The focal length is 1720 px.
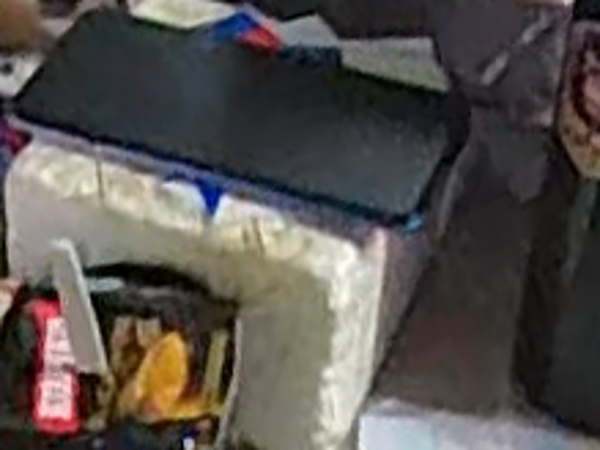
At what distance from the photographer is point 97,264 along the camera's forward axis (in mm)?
646

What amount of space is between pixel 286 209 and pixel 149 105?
0.110 metres

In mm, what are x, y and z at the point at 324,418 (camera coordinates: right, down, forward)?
(9, 74, 676)

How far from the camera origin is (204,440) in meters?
0.584

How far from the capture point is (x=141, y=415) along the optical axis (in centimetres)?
59.1

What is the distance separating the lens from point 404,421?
2.370 feet

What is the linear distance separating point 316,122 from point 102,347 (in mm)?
182

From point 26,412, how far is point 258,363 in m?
0.100

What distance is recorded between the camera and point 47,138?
0.661 m

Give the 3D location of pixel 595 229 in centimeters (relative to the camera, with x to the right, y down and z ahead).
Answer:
(11.2, 0.1, 66.6)

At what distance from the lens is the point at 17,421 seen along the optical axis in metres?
0.596

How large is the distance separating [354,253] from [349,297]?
0.016 metres

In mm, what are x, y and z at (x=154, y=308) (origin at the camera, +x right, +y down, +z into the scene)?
(-53, 30, 627)

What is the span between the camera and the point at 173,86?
730 mm

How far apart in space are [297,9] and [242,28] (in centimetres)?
3.4

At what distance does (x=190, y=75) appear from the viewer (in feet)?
2.395

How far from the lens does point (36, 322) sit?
61.2cm
